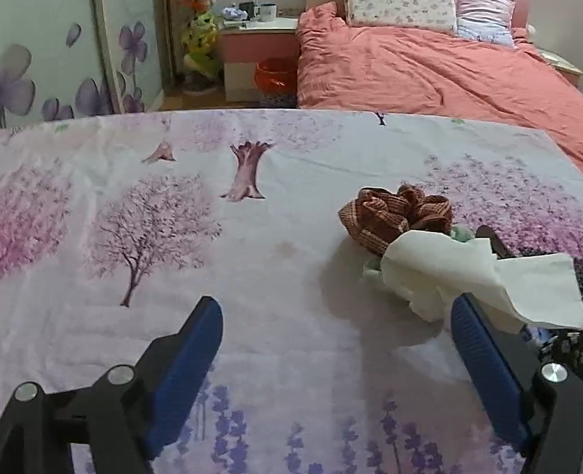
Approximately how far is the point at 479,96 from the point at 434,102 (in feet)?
0.950

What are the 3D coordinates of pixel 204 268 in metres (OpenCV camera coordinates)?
(-0.065, 0.024, 0.263)

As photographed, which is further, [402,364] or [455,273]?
[402,364]

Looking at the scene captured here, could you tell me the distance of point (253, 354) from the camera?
0.714 ft

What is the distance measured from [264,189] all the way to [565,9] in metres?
2.874

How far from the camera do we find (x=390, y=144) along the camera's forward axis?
1.263 feet

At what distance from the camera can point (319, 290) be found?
9.91 inches

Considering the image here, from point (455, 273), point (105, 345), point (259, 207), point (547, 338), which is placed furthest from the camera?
point (259, 207)

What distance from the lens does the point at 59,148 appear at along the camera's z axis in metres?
0.384

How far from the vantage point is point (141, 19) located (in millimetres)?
1541

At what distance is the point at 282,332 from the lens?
0.228m

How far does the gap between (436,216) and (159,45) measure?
7.130 ft

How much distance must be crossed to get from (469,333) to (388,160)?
0.944 feet

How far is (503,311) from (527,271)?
3.0 centimetres

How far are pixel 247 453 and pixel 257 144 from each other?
299 mm

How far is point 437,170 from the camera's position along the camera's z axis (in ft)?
1.153

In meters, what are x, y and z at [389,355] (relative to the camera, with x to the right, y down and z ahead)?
(0.060, 0.076, 0.216)

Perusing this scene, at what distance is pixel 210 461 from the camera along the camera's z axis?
16.9 cm

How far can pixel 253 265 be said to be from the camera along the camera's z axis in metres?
0.267

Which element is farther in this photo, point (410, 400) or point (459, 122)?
point (459, 122)

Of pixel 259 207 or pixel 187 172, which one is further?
pixel 187 172

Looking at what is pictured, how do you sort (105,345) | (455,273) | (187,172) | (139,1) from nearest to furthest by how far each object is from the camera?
(455,273), (105,345), (187,172), (139,1)

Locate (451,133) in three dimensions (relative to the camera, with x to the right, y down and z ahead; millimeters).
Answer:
(197, -127, 405)
